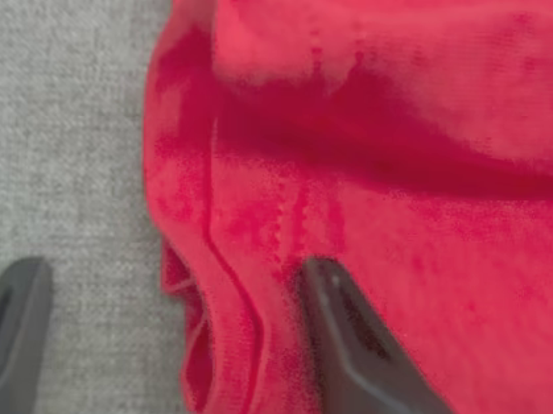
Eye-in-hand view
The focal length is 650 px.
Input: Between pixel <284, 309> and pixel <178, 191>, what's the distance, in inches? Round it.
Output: about 1 inch
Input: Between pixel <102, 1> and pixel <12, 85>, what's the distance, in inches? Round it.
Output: about 1 inch
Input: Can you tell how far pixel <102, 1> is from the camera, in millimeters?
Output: about 119 millimeters
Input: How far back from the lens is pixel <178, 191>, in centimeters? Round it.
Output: about 10 centimeters
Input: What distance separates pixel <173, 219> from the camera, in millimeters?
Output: about 100 millimeters
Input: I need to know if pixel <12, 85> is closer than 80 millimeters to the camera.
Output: no
